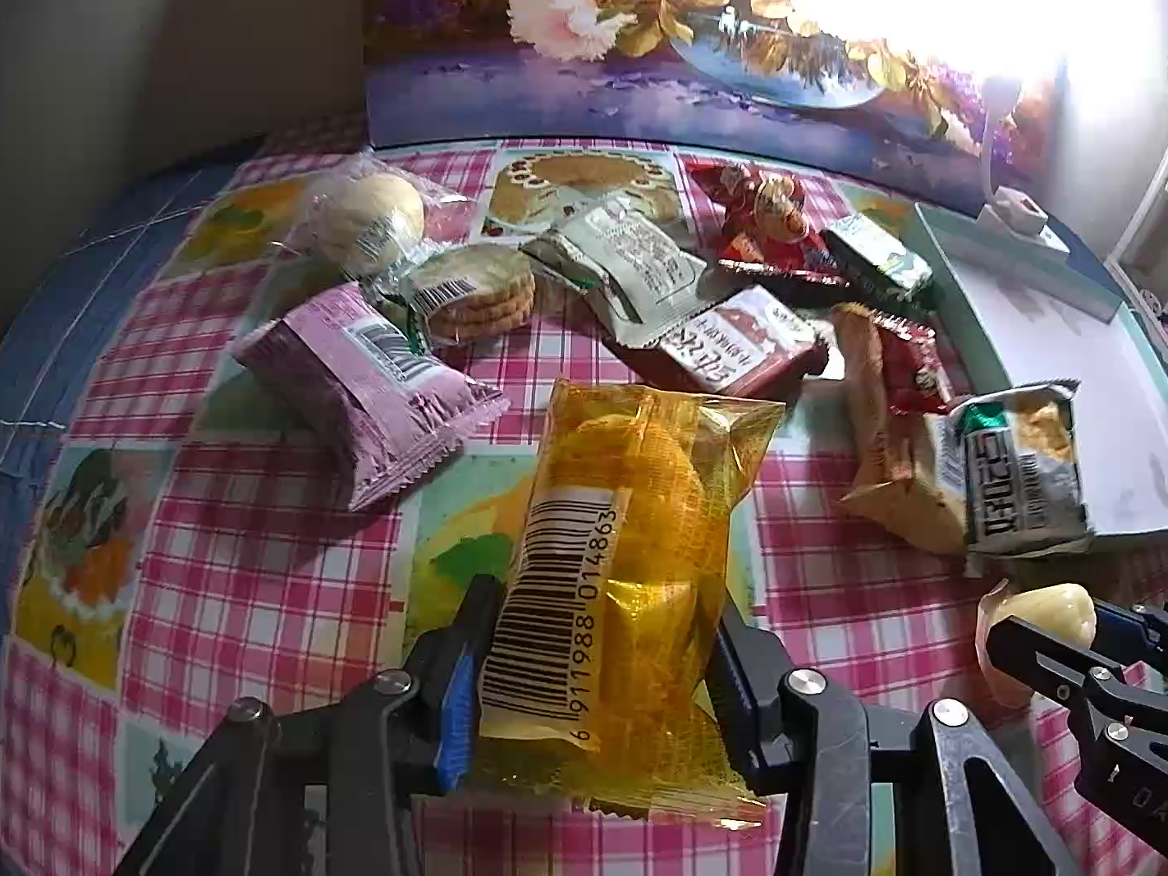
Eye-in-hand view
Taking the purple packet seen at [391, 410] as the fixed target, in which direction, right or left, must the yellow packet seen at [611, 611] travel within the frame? Left.
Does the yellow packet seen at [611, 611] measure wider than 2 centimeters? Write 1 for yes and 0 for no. 1
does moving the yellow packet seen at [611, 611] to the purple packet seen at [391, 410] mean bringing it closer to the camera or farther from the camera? Farther.
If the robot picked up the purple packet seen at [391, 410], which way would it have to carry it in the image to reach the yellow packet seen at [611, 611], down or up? Down.
